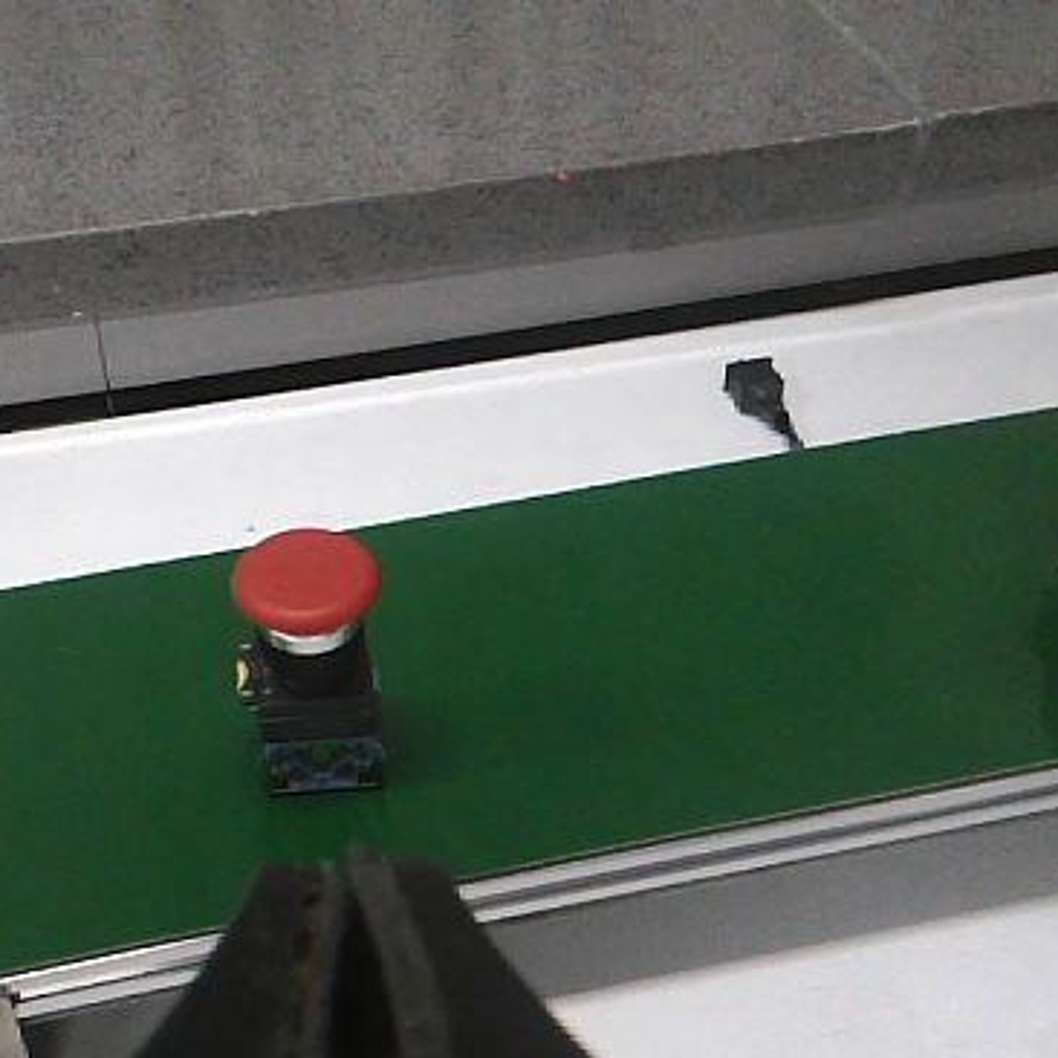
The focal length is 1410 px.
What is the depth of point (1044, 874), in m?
0.457
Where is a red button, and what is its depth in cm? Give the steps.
Location: (299, 579)
Endpoints: (235, 582), (380, 582)
Size in pixels = 380 - 235 = 145 px
Physical size: about 3.6 cm
Depth = focal length * physical size / size in pixels = 1410 * 3.6 / 145 = 35.0 cm
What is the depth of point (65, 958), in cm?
37.5
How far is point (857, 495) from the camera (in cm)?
48.3
